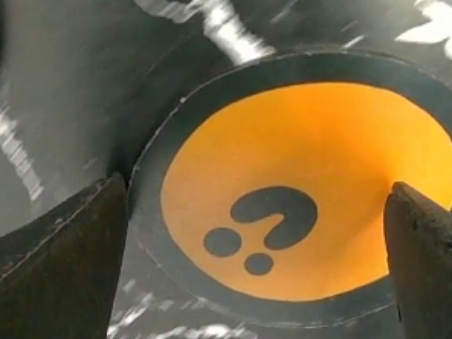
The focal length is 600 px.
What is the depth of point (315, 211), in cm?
15.4
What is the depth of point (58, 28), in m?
0.131
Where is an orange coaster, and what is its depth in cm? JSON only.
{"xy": [263, 182], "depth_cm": 14.9}
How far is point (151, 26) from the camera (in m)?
0.132
